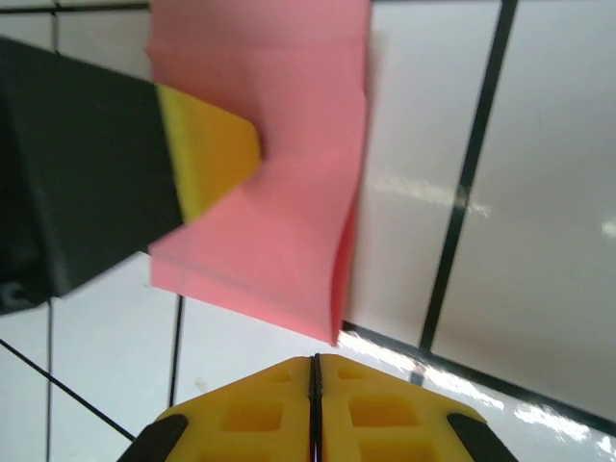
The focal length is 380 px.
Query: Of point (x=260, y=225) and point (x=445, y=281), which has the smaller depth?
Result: Point (x=445, y=281), by the look of it.
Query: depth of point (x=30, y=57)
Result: Somewhere near 8.1cm.
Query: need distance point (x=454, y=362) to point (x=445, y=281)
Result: Straight line: 2.4cm.
